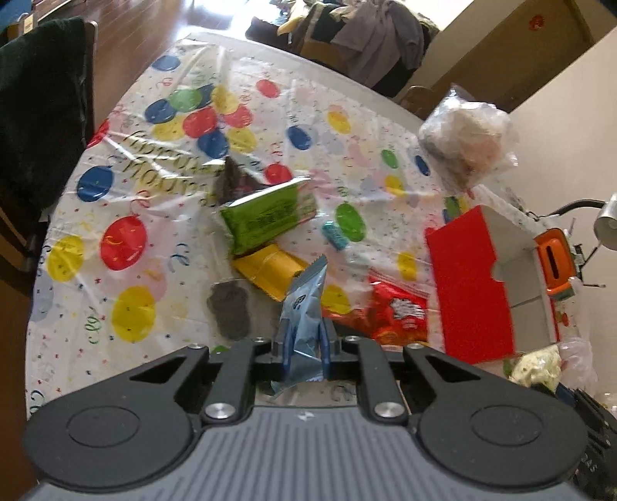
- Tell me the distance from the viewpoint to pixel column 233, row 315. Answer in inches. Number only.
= 9.4
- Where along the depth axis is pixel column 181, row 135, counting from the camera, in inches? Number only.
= 11.2
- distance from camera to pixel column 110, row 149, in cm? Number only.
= 23.7
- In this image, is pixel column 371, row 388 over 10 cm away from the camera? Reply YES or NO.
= NO
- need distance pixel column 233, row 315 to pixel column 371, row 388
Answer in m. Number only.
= 0.189
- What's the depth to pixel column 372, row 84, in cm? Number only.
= 165.8
